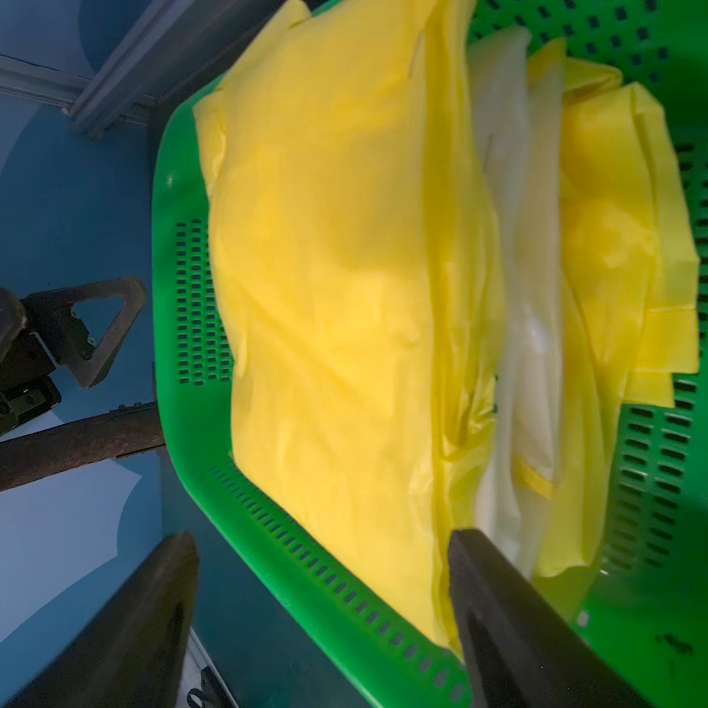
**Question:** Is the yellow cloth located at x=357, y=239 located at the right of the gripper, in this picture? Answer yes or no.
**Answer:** yes

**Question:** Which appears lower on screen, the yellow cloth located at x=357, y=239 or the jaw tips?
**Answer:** The jaw tips.

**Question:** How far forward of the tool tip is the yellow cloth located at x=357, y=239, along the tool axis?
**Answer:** About 80 mm.

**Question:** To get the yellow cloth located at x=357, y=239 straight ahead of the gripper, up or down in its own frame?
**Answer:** Up.

